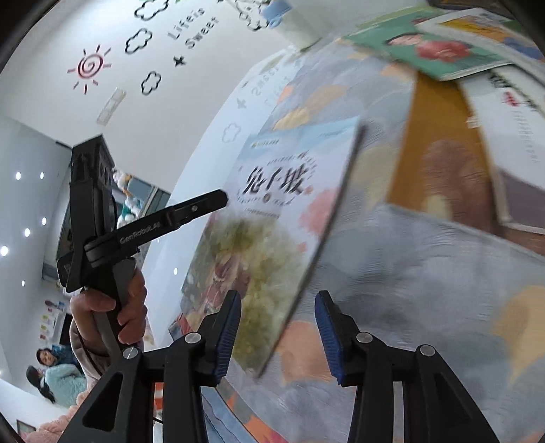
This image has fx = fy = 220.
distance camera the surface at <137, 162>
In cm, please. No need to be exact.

About 119 cm.

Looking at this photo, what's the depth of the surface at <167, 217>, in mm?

About 175 mm from the camera.

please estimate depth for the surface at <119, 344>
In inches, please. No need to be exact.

6 in or so.

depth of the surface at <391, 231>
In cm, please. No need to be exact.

Maybe 9 cm.

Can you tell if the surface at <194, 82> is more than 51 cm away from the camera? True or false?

true

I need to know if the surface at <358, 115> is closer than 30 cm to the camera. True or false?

true

